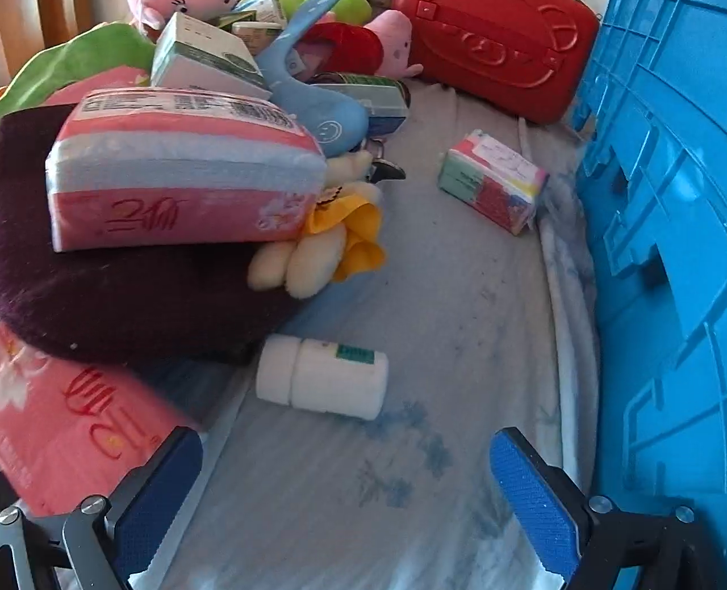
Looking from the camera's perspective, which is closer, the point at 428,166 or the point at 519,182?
the point at 519,182

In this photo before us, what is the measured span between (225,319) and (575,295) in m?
0.245

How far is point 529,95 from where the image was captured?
410 millimetres

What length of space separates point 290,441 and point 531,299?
0.635 feet

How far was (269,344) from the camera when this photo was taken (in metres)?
0.157

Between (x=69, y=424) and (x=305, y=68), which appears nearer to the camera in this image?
(x=69, y=424)

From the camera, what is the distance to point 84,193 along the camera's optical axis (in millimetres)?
82

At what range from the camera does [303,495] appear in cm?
14.5

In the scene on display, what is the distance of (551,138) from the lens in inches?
17.45

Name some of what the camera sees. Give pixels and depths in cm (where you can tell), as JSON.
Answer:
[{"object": "white bottle", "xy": [322, 377], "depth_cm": 15.0}, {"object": "blue crate", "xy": [705, 224]}]

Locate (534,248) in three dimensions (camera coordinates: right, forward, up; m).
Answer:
(0.148, 0.276, 0.042)

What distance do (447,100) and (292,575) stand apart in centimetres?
53.8

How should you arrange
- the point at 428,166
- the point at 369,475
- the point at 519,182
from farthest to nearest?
the point at 428,166
the point at 519,182
the point at 369,475

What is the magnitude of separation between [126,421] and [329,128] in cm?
18.9

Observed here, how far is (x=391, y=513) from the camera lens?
0.479ft

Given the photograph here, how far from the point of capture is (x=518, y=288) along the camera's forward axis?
24.6 cm

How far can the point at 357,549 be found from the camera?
0.437 ft

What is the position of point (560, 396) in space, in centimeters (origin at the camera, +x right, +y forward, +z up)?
(13.0, 19.7, -6.3)
